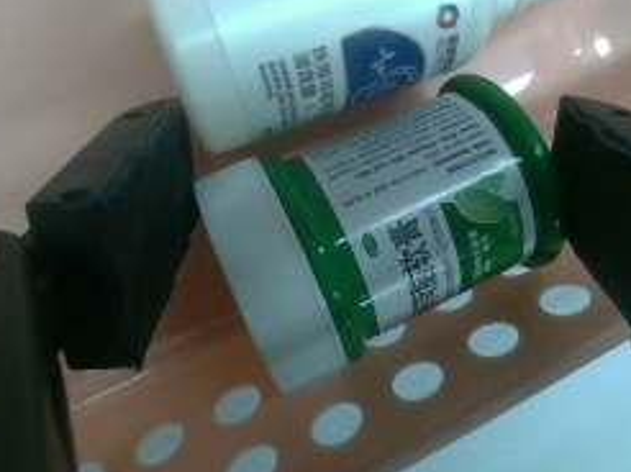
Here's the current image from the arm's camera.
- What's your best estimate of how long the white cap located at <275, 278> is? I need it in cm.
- I'd put the white cap located at <275, 278> at 3.7 cm.
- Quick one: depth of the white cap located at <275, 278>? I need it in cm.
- Maybe 8.1 cm.
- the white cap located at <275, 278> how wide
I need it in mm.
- About 12 mm across.
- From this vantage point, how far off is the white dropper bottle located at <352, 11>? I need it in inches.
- About 3.2 in from the camera.
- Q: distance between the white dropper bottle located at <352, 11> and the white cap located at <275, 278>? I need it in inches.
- ~1.6 in
